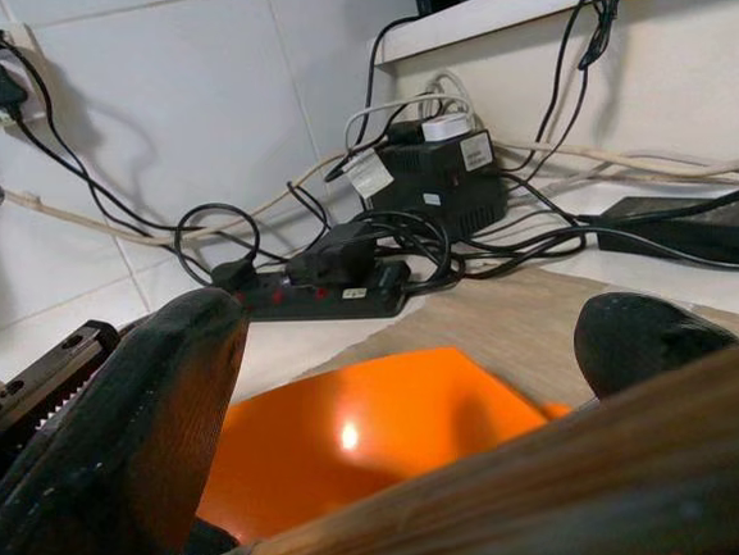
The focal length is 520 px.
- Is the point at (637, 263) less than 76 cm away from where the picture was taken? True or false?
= True.
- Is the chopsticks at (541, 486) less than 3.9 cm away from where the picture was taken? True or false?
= False.
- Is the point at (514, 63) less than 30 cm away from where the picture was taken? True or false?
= False.
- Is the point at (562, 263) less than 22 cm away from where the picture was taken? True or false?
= False.
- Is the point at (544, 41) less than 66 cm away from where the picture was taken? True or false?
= True.
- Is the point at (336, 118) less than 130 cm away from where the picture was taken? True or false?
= True.
